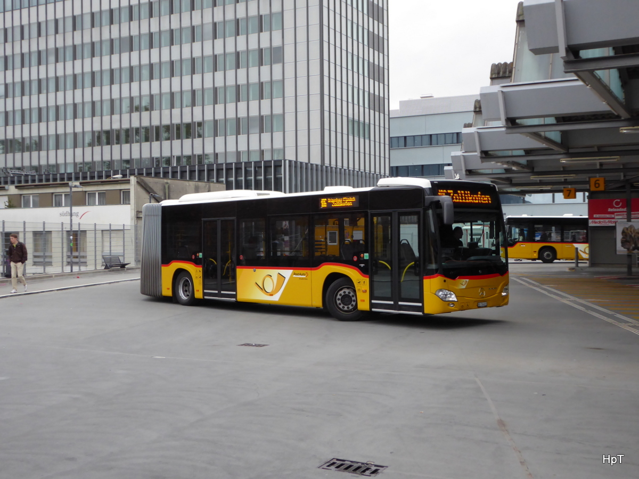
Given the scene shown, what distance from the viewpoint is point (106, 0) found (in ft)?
219

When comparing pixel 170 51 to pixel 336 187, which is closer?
pixel 336 187

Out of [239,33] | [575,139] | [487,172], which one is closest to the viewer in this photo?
[575,139]

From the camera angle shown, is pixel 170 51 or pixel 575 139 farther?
pixel 170 51

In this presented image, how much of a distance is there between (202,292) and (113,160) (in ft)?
177

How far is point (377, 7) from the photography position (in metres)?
69.5

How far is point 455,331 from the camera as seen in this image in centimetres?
1287

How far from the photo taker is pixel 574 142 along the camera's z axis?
19625mm

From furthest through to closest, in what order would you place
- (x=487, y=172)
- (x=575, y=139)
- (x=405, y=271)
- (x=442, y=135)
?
1. (x=442, y=135)
2. (x=487, y=172)
3. (x=575, y=139)
4. (x=405, y=271)

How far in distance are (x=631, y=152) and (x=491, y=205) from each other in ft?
30.2

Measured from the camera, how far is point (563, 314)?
50.6ft

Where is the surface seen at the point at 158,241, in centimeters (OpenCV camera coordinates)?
(-431, 5, 1881)

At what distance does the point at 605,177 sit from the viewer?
30.0m

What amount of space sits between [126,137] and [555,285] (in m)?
51.6

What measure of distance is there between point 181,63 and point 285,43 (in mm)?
10294

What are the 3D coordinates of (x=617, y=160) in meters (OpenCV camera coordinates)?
(9.57, -2.54, 22.56)

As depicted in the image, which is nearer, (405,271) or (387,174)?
(405,271)

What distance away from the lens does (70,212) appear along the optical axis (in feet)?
137

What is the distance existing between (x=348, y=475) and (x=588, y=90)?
1175 centimetres

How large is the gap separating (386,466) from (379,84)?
6669 cm

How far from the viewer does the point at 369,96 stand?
6775 cm

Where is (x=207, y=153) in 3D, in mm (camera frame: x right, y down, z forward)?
(-10151, -7837, 63719)

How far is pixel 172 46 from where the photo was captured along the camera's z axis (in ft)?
211
